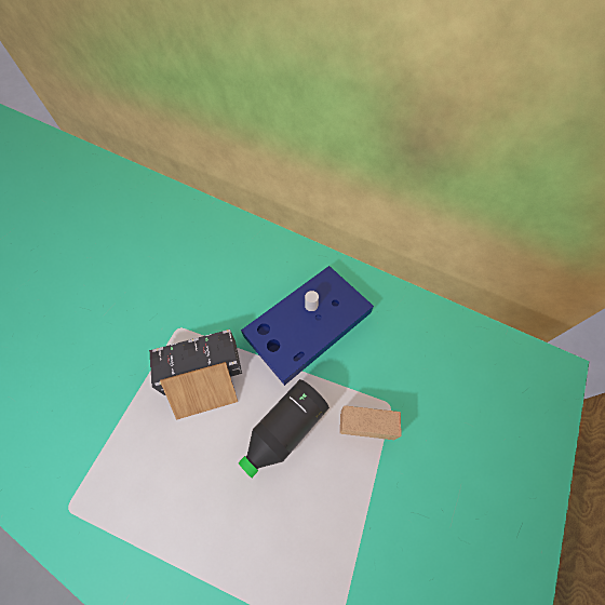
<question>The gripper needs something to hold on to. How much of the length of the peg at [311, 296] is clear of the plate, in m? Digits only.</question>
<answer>0.033</answer>
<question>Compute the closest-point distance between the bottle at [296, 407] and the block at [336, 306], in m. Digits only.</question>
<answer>0.017</answer>
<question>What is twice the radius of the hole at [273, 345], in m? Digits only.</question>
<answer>0.024</answer>
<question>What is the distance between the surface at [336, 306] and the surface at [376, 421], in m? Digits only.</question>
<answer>0.222</answer>
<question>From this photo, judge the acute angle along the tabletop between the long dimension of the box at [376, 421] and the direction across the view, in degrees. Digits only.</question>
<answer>6</answer>
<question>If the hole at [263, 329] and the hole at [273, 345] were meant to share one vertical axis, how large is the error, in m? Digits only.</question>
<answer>0.037</answer>
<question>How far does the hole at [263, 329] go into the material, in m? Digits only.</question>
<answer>0.013</answer>
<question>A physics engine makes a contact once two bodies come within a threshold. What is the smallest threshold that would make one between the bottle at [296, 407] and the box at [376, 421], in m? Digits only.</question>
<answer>0.021</answer>
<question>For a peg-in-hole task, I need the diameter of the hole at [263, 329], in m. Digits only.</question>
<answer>0.023</answer>
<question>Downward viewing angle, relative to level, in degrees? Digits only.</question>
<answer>61</answer>
